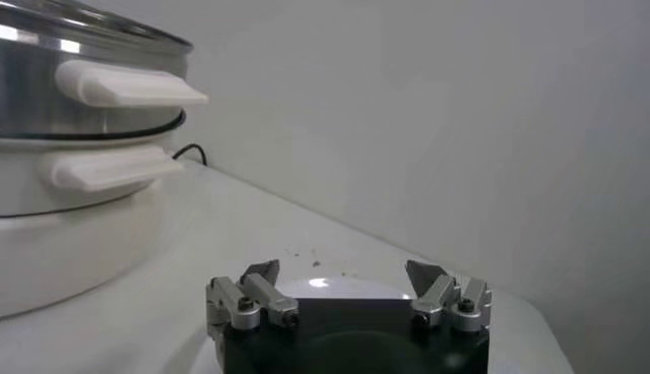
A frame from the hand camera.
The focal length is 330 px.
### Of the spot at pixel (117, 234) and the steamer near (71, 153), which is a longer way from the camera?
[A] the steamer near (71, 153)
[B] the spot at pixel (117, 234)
[B] the spot at pixel (117, 234)

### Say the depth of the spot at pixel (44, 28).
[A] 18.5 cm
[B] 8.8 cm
[A] 18.5 cm

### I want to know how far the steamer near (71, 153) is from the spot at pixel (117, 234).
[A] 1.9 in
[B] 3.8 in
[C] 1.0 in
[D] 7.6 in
[B] 3.8 in

